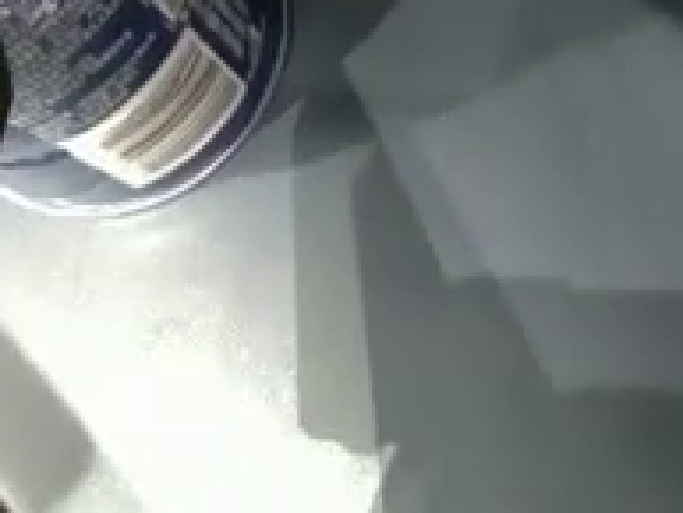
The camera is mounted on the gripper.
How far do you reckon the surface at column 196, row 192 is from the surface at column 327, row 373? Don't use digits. forty-two millimetres
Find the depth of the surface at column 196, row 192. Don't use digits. two hundred nineteen millimetres
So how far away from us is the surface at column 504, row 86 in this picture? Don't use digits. two hundred eleven millimetres
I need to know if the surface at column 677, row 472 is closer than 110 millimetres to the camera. no
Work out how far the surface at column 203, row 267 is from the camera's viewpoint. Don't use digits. two hundred seventeen millimetres
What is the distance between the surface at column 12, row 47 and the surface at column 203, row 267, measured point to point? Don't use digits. seventy-eight millimetres
